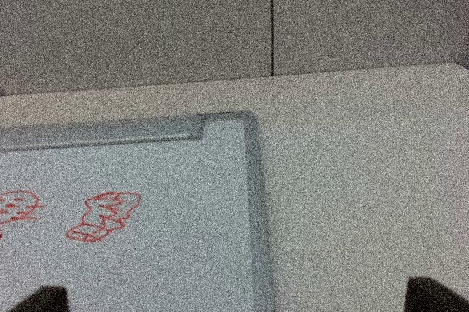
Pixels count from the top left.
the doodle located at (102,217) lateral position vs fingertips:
13 centimeters left.
